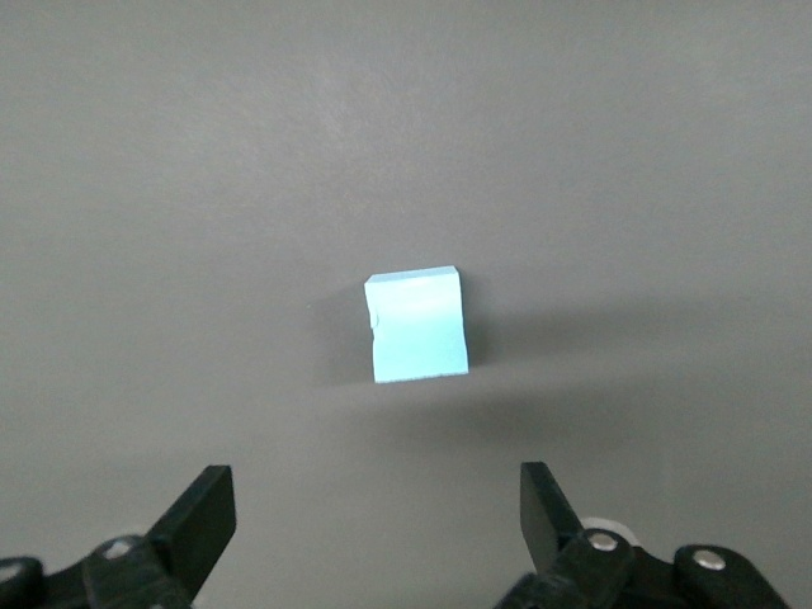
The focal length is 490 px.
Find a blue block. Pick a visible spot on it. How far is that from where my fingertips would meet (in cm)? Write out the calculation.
Where the fingertips would meet: at (379, 495), depth ≈ 16.4 cm
Blue block: at (416, 327), depth ≈ 28.8 cm
Forward = object depth - fingertip depth = 28.8 - 16.4 = 12.4 cm
Right of the fingertips ≈ 1.4 cm
Down from the fingertips ≈ -5.2 cm
Total distance = √(forward² + right² + down²) = √(12.4² + 1.4² + (-5.2)²) = 13.5 cm
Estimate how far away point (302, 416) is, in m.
0.368
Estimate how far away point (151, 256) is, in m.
0.351
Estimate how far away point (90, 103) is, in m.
0.336
